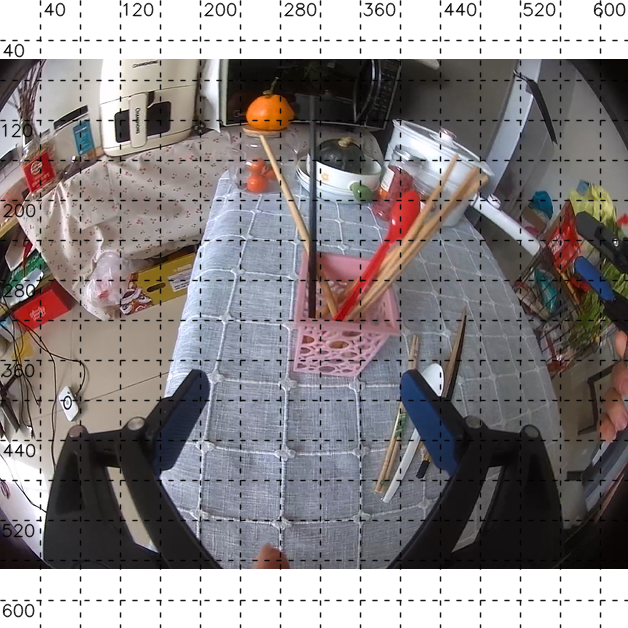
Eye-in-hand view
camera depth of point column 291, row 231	14 inches.
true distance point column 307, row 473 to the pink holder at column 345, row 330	5 inches.
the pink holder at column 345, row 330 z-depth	6 inches.
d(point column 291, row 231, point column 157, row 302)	19 inches.
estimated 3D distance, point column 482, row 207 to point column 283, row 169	17 inches.
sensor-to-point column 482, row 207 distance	15 inches.
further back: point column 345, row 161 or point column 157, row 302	Point column 157, row 302.
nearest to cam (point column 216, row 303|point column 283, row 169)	Point column 216, row 303.
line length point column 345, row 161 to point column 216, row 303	13 inches.
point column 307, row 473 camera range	7 inches.
